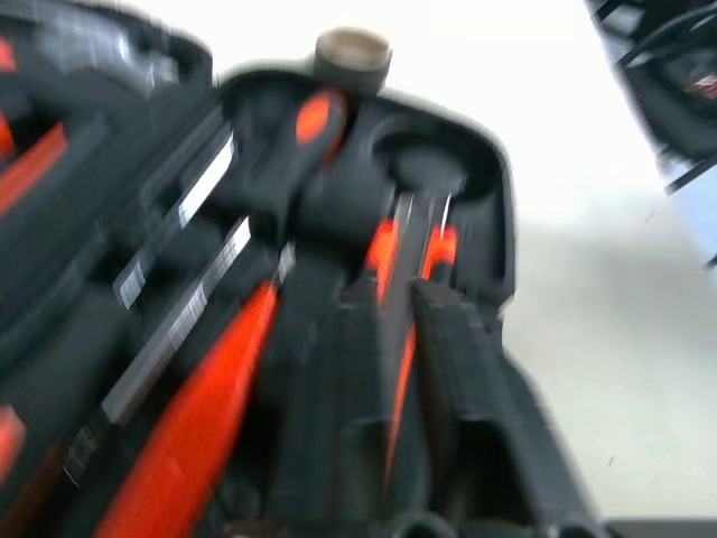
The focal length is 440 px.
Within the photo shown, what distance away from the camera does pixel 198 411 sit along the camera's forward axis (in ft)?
0.319

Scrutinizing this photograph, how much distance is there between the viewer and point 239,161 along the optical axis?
0.551 feet

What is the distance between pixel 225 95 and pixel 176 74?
0.081 feet

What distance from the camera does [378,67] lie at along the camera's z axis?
253 millimetres

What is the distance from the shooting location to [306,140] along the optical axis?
0.578 ft

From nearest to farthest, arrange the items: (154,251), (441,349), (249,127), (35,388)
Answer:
(441,349)
(35,388)
(154,251)
(249,127)

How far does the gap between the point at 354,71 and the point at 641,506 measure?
233 mm

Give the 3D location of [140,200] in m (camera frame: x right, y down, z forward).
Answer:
(-0.071, -0.023, 0.144)

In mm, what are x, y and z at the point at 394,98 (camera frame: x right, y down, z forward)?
(17, -79, 202)

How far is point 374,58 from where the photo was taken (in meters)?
0.267

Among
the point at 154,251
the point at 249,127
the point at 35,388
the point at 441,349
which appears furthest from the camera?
the point at 249,127

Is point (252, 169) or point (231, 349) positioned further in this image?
point (252, 169)

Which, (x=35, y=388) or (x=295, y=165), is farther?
(x=295, y=165)

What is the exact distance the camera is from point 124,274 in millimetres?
127

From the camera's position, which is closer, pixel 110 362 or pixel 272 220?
pixel 110 362

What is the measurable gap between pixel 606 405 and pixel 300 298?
115 mm

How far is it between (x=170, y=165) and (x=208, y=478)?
111mm

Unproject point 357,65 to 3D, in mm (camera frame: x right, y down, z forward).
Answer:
(0, -118, 252)

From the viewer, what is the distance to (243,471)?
0.315 feet

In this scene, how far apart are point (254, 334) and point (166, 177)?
76 mm

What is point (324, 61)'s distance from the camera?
249 millimetres

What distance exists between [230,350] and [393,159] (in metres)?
0.114

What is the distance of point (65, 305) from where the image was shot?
116mm
